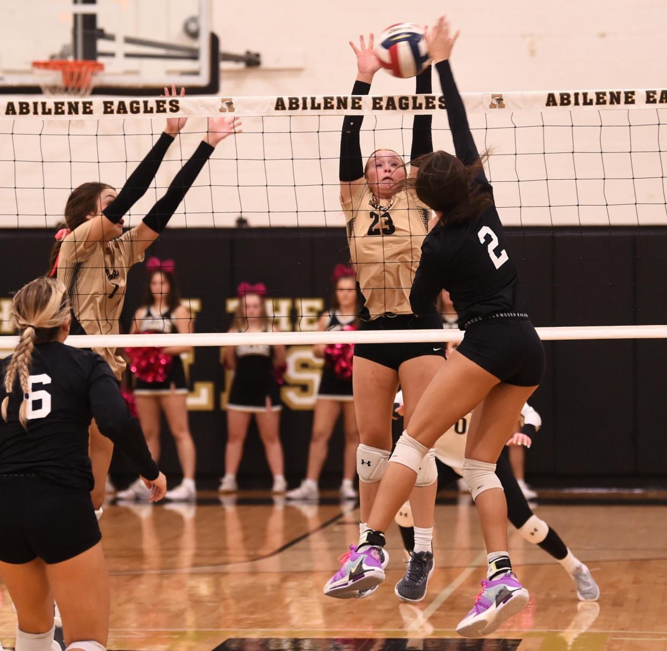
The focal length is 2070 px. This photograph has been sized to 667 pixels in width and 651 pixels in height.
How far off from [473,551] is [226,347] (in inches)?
224

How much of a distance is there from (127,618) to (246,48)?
10988 millimetres

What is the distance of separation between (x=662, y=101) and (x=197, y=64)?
9.33 m

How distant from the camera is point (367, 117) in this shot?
2059 cm

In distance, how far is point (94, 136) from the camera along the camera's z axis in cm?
2120

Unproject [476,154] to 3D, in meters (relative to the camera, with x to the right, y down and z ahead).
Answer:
(0.61, -0.73, 8.77)

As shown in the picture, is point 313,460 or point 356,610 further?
point 313,460

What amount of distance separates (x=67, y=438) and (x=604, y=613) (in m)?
4.75

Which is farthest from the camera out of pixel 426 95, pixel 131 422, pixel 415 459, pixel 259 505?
pixel 259 505

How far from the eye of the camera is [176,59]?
19.1 meters

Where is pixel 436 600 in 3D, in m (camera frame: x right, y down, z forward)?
(0.59, 1.57, 11.77)

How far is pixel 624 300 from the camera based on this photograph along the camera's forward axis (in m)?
19.0

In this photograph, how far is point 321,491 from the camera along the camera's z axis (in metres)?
19.9

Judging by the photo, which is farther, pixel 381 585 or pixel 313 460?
pixel 313 460

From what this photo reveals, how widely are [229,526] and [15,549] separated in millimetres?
9670

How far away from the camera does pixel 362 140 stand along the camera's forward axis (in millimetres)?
20906

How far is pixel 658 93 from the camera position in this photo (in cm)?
1037

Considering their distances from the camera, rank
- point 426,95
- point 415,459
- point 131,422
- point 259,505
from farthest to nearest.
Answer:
point 259,505
point 426,95
point 415,459
point 131,422

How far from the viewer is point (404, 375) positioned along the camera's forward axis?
9.98 m

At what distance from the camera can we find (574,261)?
18.9 metres

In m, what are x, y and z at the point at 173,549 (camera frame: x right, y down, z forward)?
(-1.16, 1.62, 14.98)

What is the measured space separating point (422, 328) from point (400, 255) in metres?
0.39

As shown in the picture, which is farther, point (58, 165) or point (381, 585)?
point (58, 165)
